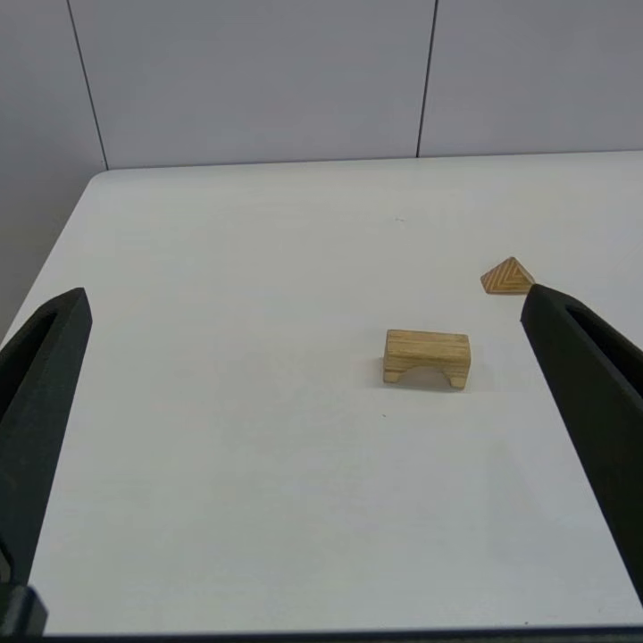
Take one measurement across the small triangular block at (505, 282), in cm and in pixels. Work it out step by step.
Physical size: about 3.7 cm
Edges: (489, 294), (525, 269)
Apparent size = sqrt((525 - 489)^2 + (294 - 269)^2) = 44 px
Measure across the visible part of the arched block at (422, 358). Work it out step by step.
Physical size: about 6.1 cm
Edges: (384, 355), (470, 362)
Apparent size = sqrt((470 - 384)^2 + (362 - 355)^2) = 86 px
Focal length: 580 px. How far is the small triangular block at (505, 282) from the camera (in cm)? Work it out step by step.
Distance = focal length * physical size / apparent size = 580 * 3.7 / 44 = 48.8 cm
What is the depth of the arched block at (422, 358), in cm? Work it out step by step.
Distance = focal length * physical size / apparent size = 580 * 6.1 / 86 = 41.1 cm
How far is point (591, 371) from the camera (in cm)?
9.6
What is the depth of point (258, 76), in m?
0.661
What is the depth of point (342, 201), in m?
0.647
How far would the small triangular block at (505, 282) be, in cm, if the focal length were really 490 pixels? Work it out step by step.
Distance = focal length * physical size / apparent size = 490 * 3.7 / 44 = 41.2 cm
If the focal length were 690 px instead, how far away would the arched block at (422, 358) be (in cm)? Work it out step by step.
Distance = focal length * physical size / apparent size = 690 * 6.1 / 86 = 48.9 cm
